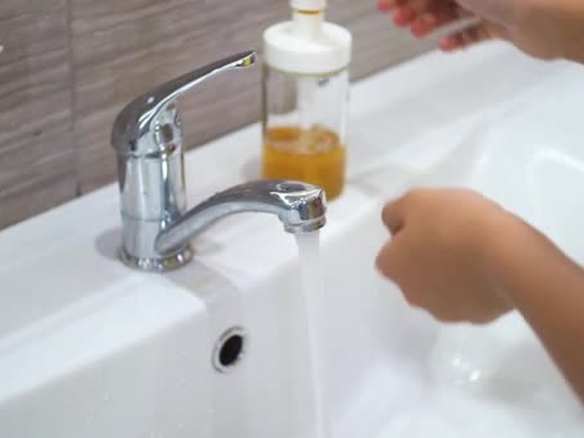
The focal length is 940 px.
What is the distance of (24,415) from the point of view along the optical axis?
18.8 inches

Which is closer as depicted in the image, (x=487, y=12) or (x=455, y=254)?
(x=455, y=254)

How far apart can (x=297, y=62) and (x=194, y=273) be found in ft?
0.49

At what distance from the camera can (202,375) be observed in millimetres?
559

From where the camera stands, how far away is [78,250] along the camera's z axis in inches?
22.8

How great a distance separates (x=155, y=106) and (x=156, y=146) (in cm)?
3

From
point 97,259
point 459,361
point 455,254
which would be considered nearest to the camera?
point 455,254

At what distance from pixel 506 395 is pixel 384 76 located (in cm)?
30

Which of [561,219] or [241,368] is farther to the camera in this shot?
[561,219]

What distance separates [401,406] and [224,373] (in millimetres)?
179

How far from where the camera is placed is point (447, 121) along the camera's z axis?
0.78 meters

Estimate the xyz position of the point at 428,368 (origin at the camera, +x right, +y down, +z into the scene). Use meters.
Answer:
(0.11, 0.12, 0.73)

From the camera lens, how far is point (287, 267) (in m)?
0.59

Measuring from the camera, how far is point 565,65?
883mm

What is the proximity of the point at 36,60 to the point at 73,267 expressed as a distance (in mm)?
122

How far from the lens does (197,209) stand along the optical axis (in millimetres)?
538

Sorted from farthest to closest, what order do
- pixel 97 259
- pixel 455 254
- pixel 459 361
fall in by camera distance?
pixel 459 361 → pixel 97 259 → pixel 455 254

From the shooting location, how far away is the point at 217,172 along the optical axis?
672 mm

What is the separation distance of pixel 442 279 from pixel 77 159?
25cm

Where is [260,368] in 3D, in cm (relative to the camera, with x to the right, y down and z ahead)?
(-2, 9, 59)

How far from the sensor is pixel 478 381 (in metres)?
0.72

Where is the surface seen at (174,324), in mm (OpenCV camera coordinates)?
(-66, 59, 531)

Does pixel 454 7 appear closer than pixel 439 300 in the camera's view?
No
